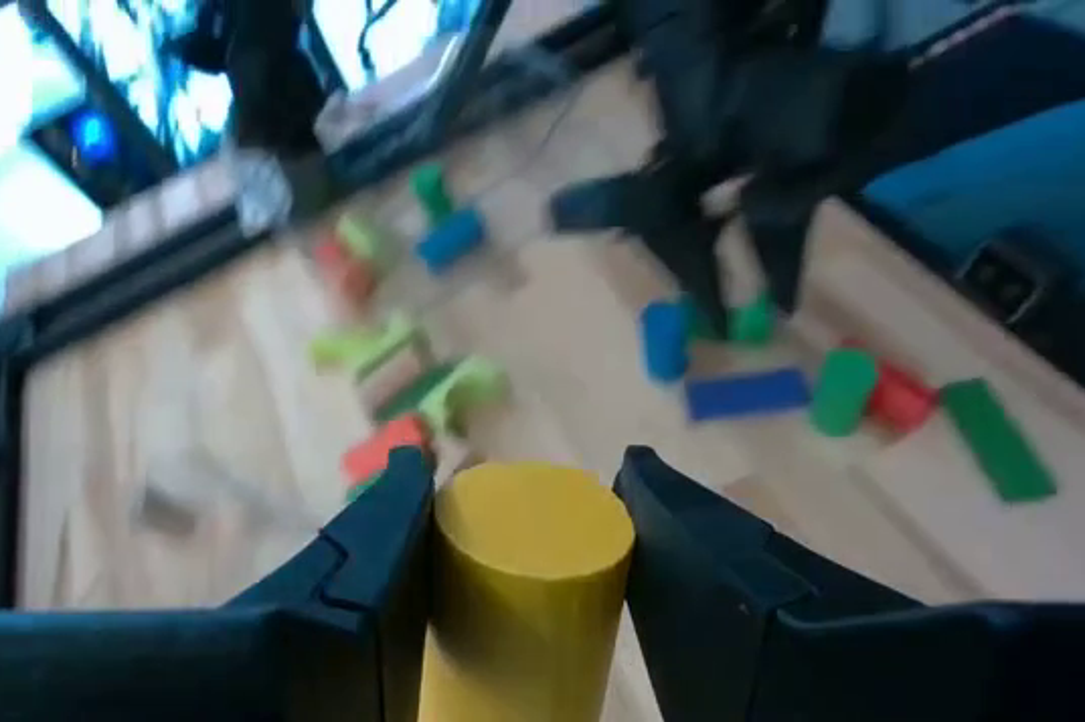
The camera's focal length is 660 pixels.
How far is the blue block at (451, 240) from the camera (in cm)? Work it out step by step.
Physical size ≈ 5.9 cm
Edge pixels: (425, 260), (480, 219)
Size in the image = √((480 − 425)² + (260 − 219)²) = 69 px
Distance = focal length × physical size / size in the image = 660 × 5.9 / 69 = 56.4 cm
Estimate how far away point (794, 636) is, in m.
0.056
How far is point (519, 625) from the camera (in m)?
0.087
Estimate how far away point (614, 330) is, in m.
0.498
